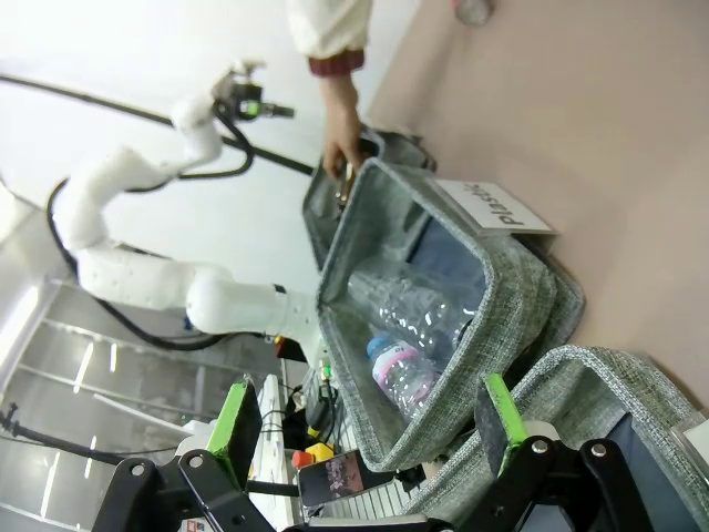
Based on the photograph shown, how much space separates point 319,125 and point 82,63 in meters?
0.804

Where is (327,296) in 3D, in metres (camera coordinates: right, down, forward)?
(-0.038, 0.031, 0.546)

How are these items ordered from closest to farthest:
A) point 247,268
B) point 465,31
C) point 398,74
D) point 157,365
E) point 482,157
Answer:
point 482,157
point 465,31
point 398,74
point 247,268
point 157,365

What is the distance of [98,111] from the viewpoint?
1.065m

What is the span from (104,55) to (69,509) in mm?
3005

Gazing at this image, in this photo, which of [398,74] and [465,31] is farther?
[398,74]

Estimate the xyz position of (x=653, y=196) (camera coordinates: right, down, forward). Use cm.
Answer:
(21.9, -5.6, 23.7)

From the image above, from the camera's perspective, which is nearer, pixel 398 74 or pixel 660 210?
pixel 660 210

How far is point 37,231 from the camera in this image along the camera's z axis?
8.898ft

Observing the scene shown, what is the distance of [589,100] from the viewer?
0.306 m

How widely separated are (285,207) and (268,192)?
0.087 meters

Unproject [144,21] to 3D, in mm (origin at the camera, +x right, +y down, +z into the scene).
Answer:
(-596, -711, 875)

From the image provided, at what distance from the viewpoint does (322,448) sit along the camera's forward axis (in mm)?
865

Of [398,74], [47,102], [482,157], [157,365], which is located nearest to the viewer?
[482,157]

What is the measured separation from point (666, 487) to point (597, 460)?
6.71 inches

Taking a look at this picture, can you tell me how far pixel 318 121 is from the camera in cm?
114.4

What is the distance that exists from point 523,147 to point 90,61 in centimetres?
124.9

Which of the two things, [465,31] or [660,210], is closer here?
[660,210]

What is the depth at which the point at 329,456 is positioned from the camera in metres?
0.847

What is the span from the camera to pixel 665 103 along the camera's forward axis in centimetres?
22.9

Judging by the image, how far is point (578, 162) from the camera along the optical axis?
1.021 ft

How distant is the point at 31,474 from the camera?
202.4cm

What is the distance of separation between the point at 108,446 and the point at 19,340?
1098mm
